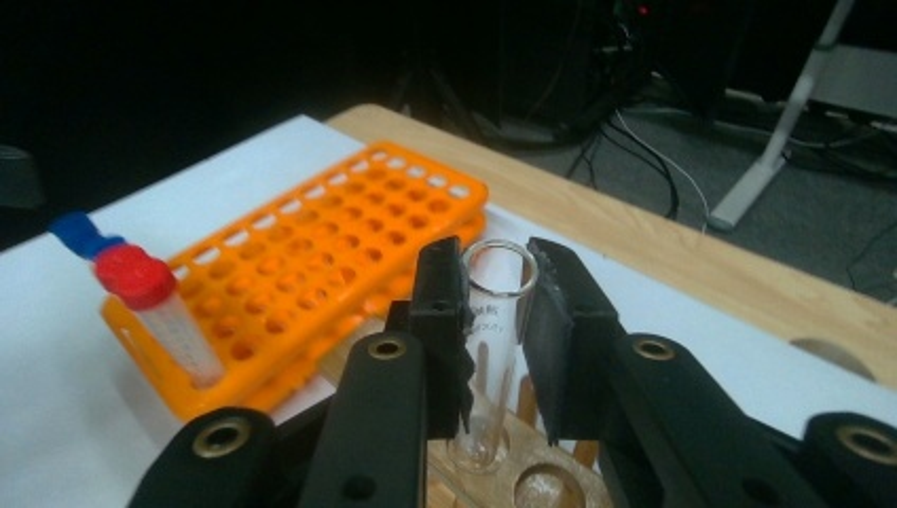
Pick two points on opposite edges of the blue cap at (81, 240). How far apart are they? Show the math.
Real span ≈ 1.6 cm
Opposite edges: (74, 253), (92, 224)
Span in the image = √((92 − 74)² + (253 − 224)²) = 34 px
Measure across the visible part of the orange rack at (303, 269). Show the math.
Real span ≈ 24.0 cm
Opposite edges: (148, 380), (468, 177)
Span in the image = √((468 − 148)² + (380 − 177)²) = 379 px
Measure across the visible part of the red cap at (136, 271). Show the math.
Real span ≈ 1.9 cm
Opposite edges: (118, 295), (149, 256)
Span in the image = √((149 − 118)² + (295 − 256)²) = 50 px
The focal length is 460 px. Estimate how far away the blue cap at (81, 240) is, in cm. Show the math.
Depth = focal length × real span / span in the image = 460 × 1.6 / 34 = 21.6 cm
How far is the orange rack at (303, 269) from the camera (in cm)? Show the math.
Depth = focal length × real span / span in the image = 460 × 24.0 / 379 = 29.1 cm
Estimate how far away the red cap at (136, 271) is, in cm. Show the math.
Depth = focal length × real span / span in the image = 460 × 1.9 / 50 = 17.5 cm
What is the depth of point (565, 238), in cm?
37.0
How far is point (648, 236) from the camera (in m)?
0.39
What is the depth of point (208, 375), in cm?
22.7
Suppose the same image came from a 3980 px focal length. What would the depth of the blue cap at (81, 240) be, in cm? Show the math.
Depth = focal length × real span / span in the image = 3980 × 1.6 / 34 = 187.3 cm
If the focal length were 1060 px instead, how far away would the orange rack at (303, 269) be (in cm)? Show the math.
Depth = focal length × real span / span in the image = 1060 × 24.0 / 379 = 67.1 cm
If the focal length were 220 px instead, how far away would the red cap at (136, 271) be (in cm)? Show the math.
Depth = focal length × real span / span in the image = 220 × 1.9 / 50 = 8.4 cm
